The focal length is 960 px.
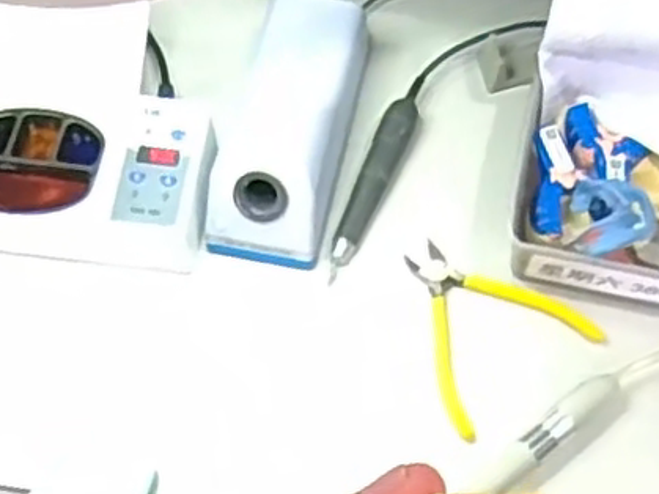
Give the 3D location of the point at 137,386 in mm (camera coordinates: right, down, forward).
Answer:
(-137, 100, 689)

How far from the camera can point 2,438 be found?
0.666 meters

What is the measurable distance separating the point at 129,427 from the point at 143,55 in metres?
0.303

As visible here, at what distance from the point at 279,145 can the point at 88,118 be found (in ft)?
0.483

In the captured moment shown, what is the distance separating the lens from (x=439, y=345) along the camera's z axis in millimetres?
697

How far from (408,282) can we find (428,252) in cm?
3.0

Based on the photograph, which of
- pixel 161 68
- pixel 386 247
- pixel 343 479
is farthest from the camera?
pixel 161 68

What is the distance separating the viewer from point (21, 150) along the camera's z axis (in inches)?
29.05

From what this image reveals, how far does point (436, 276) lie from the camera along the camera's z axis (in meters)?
0.719

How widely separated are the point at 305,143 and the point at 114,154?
142 millimetres

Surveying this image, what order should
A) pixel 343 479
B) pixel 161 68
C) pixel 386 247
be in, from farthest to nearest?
1. pixel 161 68
2. pixel 386 247
3. pixel 343 479

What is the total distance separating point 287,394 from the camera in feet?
2.293

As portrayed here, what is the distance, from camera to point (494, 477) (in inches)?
25.07

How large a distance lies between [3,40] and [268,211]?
272 millimetres

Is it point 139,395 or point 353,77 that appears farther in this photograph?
point 353,77

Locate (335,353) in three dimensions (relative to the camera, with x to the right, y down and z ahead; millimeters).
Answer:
(5, 78, 709)

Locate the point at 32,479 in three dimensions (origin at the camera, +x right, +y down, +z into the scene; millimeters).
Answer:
(-198, 154, 638)

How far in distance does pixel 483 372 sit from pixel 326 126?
21.5 cm

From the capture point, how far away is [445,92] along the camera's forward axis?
817 millimetres

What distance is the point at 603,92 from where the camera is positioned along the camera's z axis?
2.483ft

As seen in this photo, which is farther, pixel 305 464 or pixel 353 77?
pixel 353 77

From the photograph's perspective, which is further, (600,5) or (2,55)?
(2,55)

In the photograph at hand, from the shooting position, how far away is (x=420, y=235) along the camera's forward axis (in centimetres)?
73.9
